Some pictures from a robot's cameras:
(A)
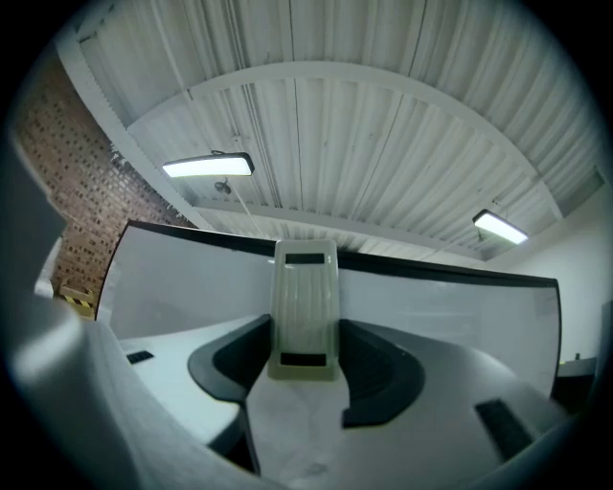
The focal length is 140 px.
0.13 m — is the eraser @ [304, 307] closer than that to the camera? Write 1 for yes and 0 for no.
1
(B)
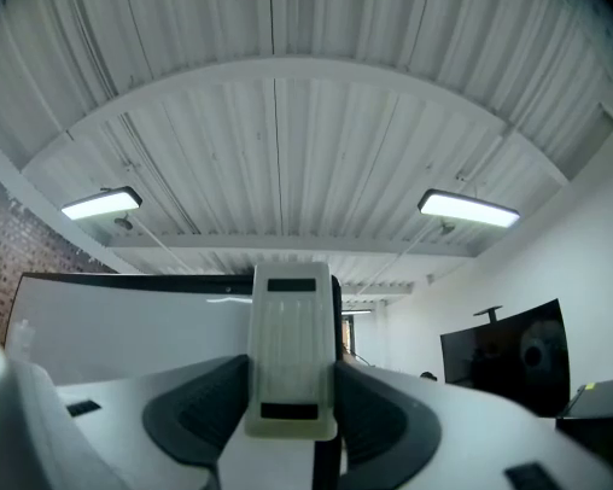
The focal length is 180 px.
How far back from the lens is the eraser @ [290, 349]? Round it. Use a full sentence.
The eraser @ [290, 349] lies at roughly 0.1 m from the camera.
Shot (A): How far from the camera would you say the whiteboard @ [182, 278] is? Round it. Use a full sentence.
From where the picture was taken, the whiteboard @ [182, 278] is about 0.2 m away.
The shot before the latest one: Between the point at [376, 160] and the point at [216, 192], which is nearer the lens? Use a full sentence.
Of the point at [216, 192] and the point at [376, 160], the lower depth value goes to the point at [376, 160].
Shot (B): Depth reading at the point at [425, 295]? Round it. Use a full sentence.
From where the picture was taken, the point at [425, 295] is about 3.4 m away.
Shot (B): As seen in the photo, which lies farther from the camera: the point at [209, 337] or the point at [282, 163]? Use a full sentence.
Of the point at [209, 337] and the point at [282, 163], the more remote from the camera is the point at [282, 163].
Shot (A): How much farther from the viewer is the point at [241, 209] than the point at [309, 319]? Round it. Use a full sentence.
The depth of the point at [241, 209] minus the depth of the point at [309, 319] comes out to 2.2 m.
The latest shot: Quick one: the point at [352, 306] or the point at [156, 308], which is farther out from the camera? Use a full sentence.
Of the point at [156, 308] and the point at [352, 306], the one farther from the camera is the point at [352, 306].
